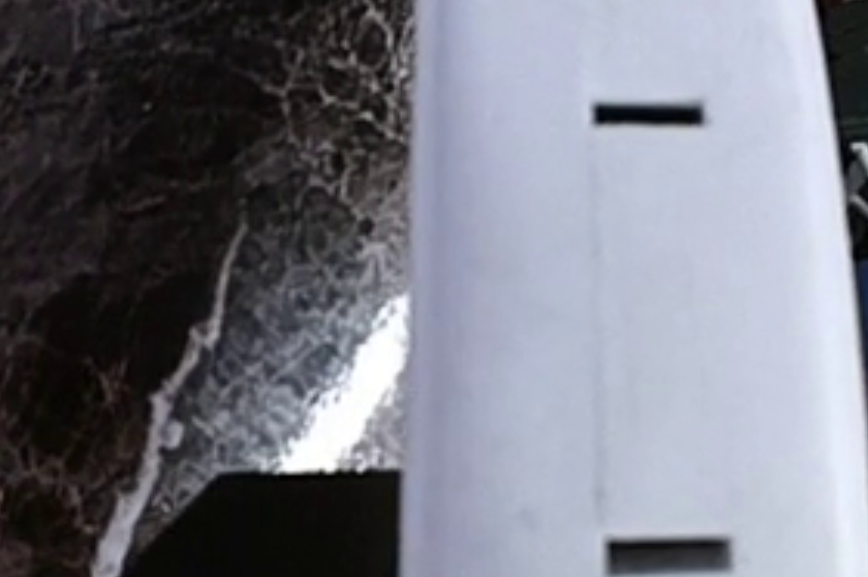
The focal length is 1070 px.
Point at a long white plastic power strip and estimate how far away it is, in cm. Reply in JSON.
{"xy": [640, 550], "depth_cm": 6.1}
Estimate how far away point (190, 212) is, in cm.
17.2
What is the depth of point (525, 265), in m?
0.067
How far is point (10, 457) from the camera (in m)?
0.152
